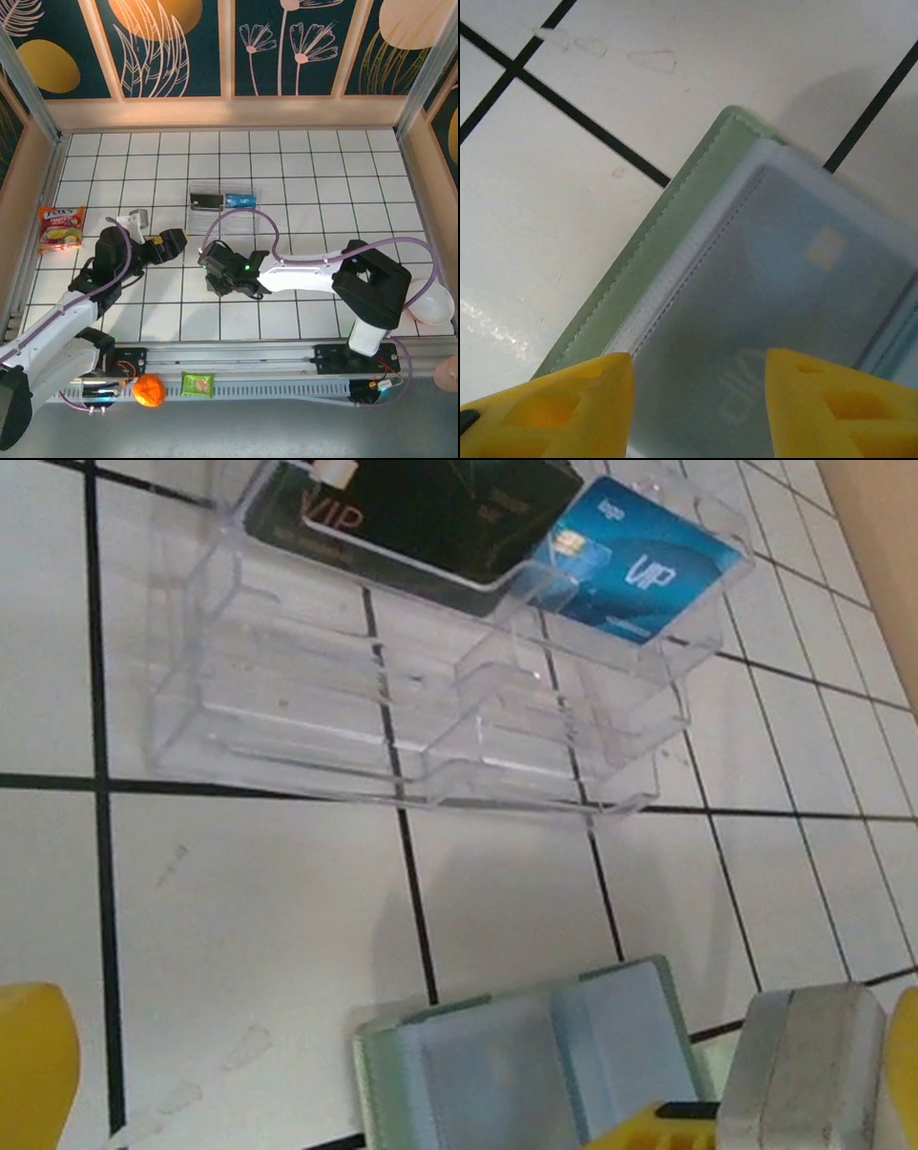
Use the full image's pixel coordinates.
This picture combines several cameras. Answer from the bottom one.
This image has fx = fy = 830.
Left/right offset of the blue card at (646, 577) with respect to the end effector? Answer in a sentence.
Laterally, the blue card at (646, 577) lies away from the gripper tips by 6.3cm to the right.
Left/right offset of the black card at (408, 483) with respect to the end effector? Answer in a sentence.
Laterally, the black card at (408, 483) lies away from the gripper tips by 1.8cm to the left.
Left/right offset of the holder at (512, 1078) with respect to the end effector? Answer in a sentence.
Laterally, the holder at (512, 1078) lies away from the gripper tips by 1.2cm to the right.
What's the along-axis gap between the gripper tips and the holder at (512, 1078)? Answer in a sentence.
Only counting the approach direction, the holder at (512, 1078) is forward of the fingertip plane by 11.2cm.
